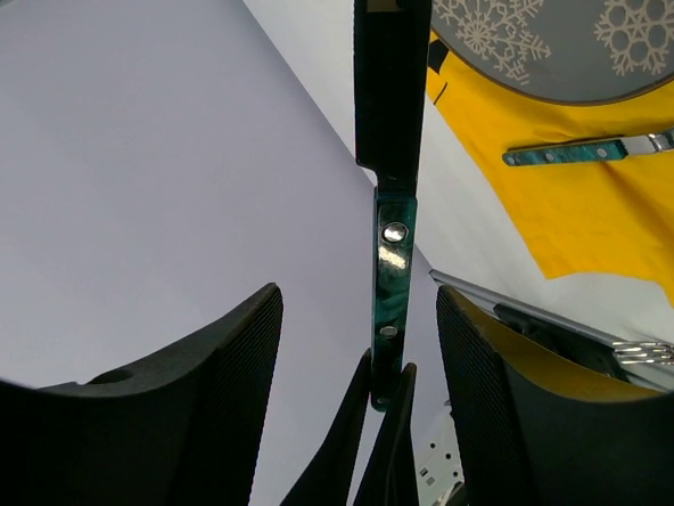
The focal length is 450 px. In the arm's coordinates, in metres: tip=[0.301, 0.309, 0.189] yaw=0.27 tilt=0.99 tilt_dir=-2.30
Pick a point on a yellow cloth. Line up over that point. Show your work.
Yellow cloth: at (646, 218)
Spot straight below the gripper: (672, 43)
Gap right in the picture ≈ 0.062 m (measured in the arm's xy plane; from this camera angle, the point appears left of the landing spot)
Gap up in the picture ≈ -0.100 m
Picture right, in the arm's axes = (cos(yaw), sin(yaw)) = (cos(0.27), sin(0.27)) = (0.964, 0.267)
Picture up, in the arm's axes = (-sin(yaw), cos(yaw)) = (-0.267, 0.964)
Move = gap right * picture right + gap up * picture up = 0.062 * (0.964, 0.267) + (-0.100) * (-0.267, 0.964) = (0.086, -0.080) m
Goal = tip + move = (0.301, 0.309) + (0.086, -0.080) = (0.387, 0.229) m
Length of the move = sqrt(0.086^2 + (-0.080)^2) = 0.117 m
Lined up to begin with (within 0.02 m)? 0.117 >= 0.02, so no
